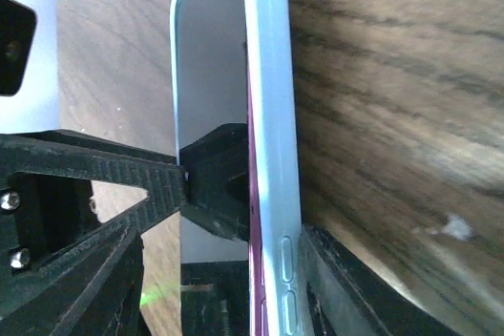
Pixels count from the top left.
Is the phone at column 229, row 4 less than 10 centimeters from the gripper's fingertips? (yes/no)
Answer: Yes
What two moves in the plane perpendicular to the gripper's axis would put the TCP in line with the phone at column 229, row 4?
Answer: 0.2 centimeters right, 5.5 centimeters up
